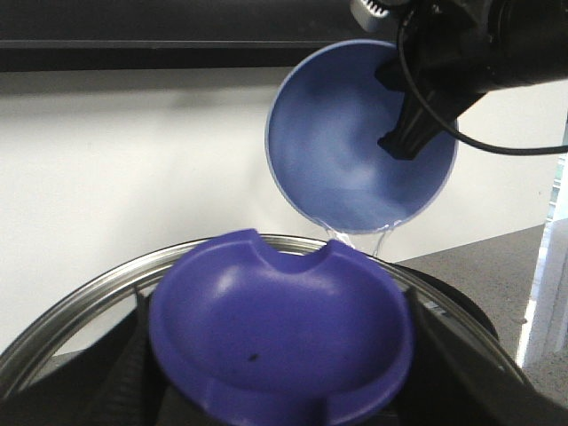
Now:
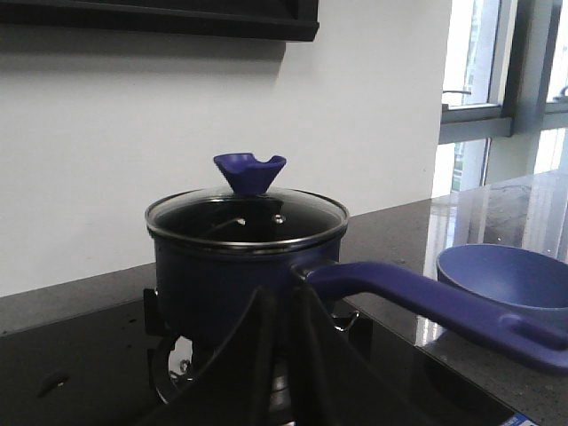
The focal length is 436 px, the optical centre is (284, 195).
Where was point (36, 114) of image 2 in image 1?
[128, 160]
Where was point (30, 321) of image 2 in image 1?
hidden
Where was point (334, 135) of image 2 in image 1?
hidden
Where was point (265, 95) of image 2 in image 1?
hidden
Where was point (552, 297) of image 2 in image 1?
out of view
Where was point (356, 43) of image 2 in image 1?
hidden
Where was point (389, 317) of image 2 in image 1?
hidden
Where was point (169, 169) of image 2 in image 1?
[260, 208]
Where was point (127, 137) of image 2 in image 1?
[218, 177]
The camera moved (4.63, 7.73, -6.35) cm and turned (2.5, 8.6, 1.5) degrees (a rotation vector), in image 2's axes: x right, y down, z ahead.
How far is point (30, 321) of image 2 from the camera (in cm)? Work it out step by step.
Match in image 1: hidden, so can't triangulate
Depth by eye ~ 47.1 cm
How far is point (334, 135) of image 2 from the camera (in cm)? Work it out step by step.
Match in image 1: hidden, so can't triangulate
Depth by eye ~ 73.5 cm
